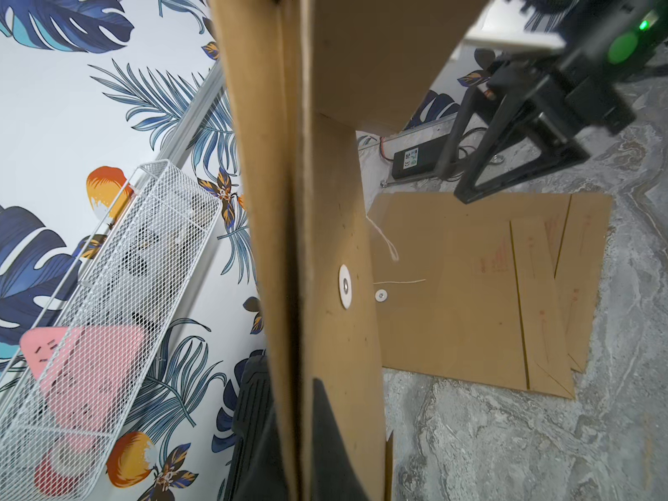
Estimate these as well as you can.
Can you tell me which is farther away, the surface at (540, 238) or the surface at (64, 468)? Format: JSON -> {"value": "surface at (540, 238)"}
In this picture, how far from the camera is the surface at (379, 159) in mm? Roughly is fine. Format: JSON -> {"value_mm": 757}
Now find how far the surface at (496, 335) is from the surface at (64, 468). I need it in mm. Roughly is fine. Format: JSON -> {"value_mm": 553}
